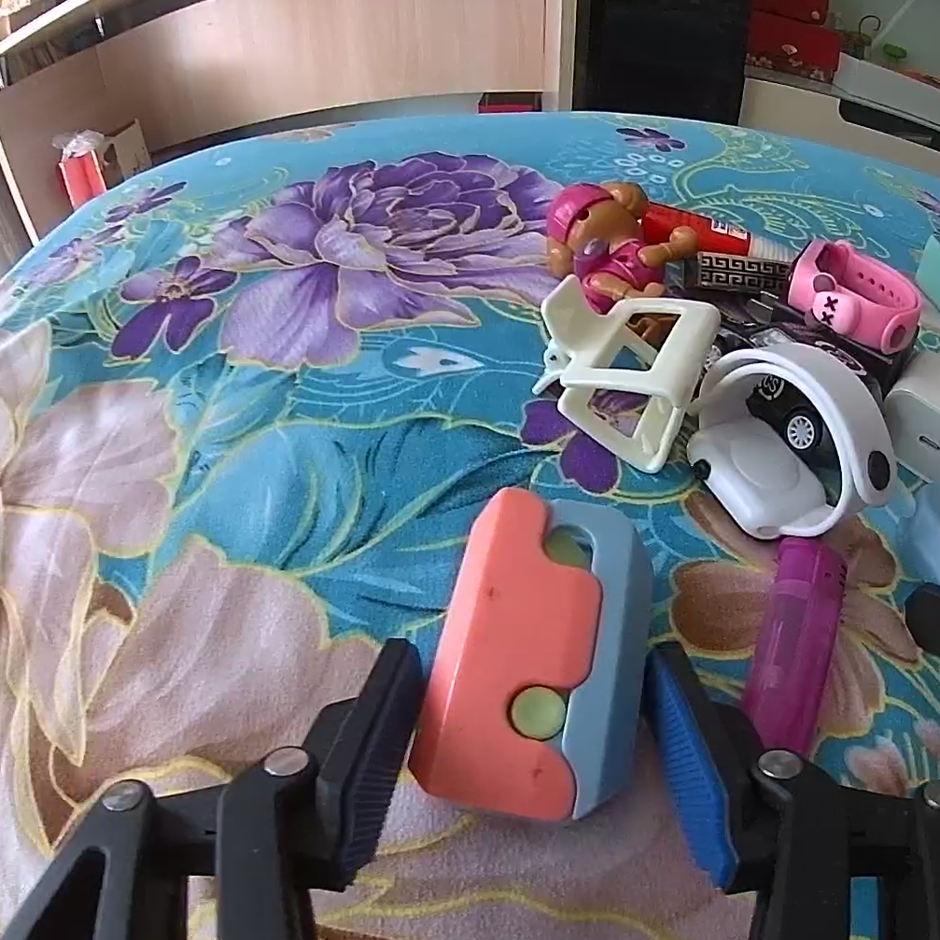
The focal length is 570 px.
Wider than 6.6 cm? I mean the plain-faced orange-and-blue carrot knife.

nope

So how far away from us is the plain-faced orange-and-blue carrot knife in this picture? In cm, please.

10.6 cm

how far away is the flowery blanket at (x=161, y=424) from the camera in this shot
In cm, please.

17.2 cm

